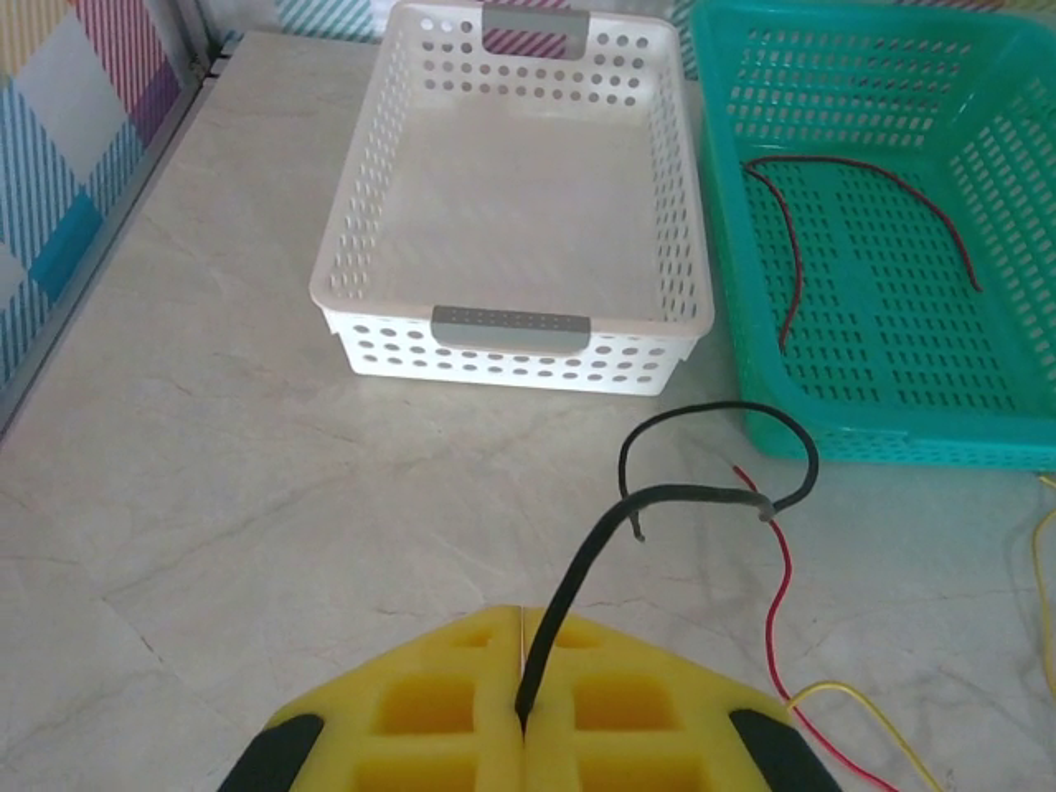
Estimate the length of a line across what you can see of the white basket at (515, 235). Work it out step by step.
True size ~ 20.8 cm
Edges: (340, 182), (700, 211)
Size in pixels = sqrt((700 - 340)**2 + (211 - 182)**2) = 361 px
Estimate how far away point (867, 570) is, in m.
0.35
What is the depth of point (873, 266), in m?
0.47
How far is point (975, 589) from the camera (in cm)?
35.1
